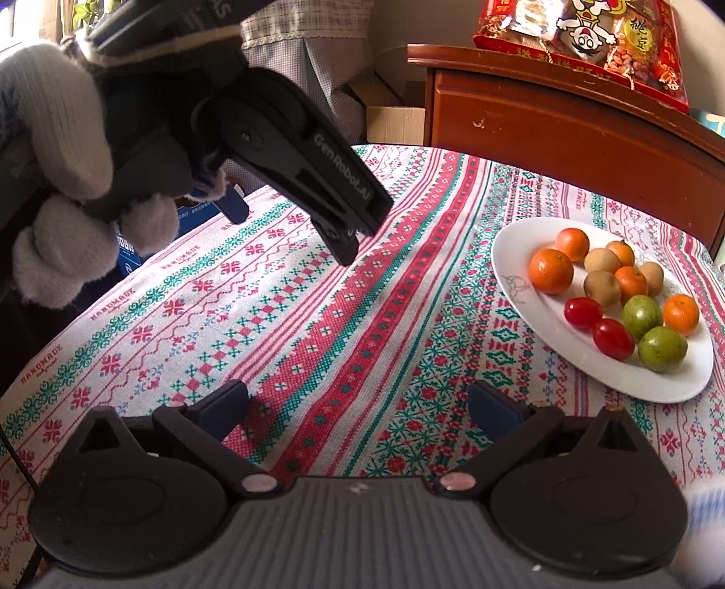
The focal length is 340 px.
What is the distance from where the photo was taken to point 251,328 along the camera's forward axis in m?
0.188

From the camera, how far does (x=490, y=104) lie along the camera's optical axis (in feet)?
1.087

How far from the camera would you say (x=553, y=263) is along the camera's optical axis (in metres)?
0.192

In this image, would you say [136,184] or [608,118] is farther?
[608,118]

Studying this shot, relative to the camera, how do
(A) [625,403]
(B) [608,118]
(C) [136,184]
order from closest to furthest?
(C) [136,184], (A) [625,403], (B) [608,118]

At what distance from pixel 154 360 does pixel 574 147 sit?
454 millimetres

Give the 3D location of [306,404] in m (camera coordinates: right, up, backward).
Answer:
(-0.024, -0.046, -0.150)

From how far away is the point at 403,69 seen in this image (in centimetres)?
68.6

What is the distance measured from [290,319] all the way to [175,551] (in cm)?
16.4

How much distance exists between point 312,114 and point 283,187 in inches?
1.70

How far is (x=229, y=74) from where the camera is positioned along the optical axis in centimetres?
9.1

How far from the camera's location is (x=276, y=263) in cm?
24.0

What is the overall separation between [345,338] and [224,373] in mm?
68

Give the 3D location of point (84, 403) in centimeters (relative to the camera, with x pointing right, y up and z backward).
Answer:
(-15.2, -5.5, -13.5)

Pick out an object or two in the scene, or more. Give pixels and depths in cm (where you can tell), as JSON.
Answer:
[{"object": "red snack bag", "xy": [584, 41]}, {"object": "white oval plate", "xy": [512, 267], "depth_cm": 21.3}, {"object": "dark wooden cabinet", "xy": [566, 122], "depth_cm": 29.5}, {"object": "patterned tablecloth", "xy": [316, 326], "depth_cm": 19.1}]

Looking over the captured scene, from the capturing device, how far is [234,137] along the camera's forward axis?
113 millimetres

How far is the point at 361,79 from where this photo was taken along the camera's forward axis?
0.564 m

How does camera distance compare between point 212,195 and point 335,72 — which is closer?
point 212,195
